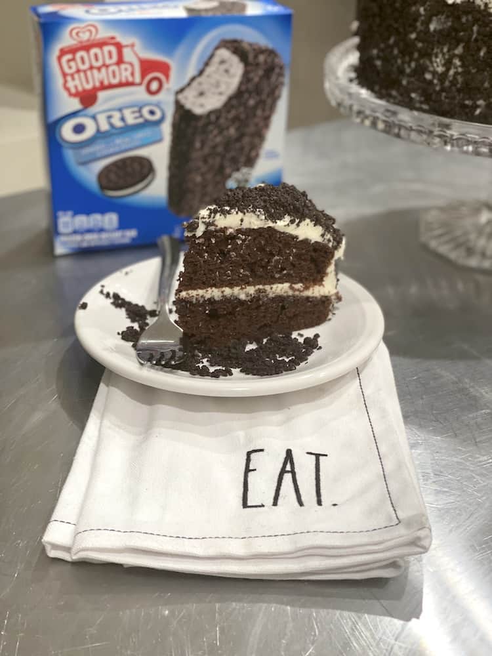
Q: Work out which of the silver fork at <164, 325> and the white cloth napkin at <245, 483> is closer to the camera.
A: the white cloth napkin
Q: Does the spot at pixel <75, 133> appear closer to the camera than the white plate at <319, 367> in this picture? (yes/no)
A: no
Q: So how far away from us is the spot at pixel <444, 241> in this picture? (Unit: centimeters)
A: 91.0 centimeters
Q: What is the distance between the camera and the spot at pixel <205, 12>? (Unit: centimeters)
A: 82.8 centimeters
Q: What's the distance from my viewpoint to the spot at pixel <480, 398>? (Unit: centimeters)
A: 71.6 centimeters
